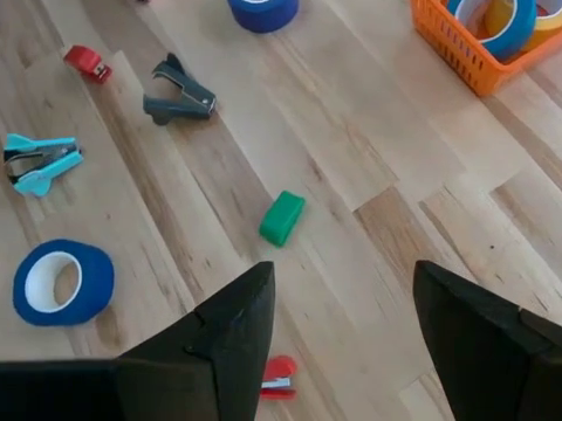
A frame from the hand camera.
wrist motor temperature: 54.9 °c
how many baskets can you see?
there is one basket.
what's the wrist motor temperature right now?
the wrist motor is at 54.9 °c.
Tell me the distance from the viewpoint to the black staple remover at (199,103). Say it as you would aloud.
thirty-one centimetres
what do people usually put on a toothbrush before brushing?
toothpaste
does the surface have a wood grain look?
yes, it does
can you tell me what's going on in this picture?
a robot gripper is over a wooden surface with a green block, rolls of tape, staple removers, a couple of small red items and an orange basket.
